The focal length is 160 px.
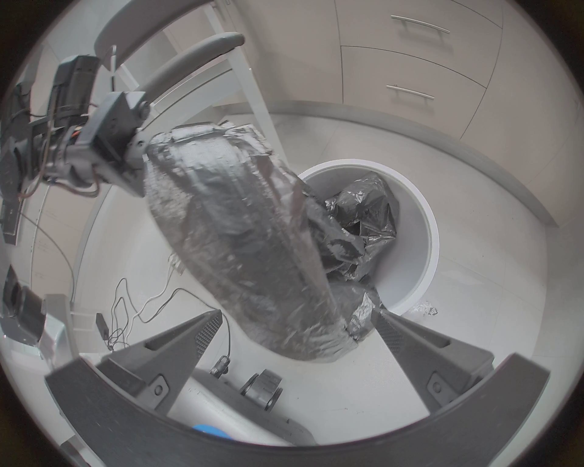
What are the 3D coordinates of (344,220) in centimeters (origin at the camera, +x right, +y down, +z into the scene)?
(6.5, -1.6, 19.1)

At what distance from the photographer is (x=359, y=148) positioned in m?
0.527

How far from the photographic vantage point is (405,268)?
202mm

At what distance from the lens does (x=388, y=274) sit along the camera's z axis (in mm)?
250

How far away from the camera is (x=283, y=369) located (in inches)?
13.52

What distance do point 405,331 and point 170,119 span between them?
382 millimetres

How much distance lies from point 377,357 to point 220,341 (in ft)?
1.483

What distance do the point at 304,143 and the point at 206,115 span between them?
702 mm

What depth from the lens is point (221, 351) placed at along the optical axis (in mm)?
388

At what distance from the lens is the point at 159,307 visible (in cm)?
48.9

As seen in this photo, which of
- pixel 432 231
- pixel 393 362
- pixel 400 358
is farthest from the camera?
pixel 393 362

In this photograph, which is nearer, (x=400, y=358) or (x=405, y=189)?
(x=400, y=358)

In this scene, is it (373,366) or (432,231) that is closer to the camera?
(432,231)

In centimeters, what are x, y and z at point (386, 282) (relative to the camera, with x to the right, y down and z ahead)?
(16.3, 8.5, 24.1)

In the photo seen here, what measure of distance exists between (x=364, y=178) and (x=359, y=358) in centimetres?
41.8

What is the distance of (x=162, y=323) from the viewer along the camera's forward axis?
462mm

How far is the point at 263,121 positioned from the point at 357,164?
0.694ft

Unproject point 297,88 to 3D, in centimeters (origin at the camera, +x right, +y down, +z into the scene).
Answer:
(1.9, -57.9, 49.1)

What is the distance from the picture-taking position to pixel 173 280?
0.519m

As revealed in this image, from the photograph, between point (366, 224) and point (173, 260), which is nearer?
point (366, 224)

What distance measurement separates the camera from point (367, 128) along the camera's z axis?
0.553 m

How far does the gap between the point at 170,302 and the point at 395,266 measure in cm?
73.5

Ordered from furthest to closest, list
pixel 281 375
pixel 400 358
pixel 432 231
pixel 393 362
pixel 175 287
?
pixel 175 287 → pixel 281 375 → pixel 393 362 → pixel 432 231 → pixel 400 358
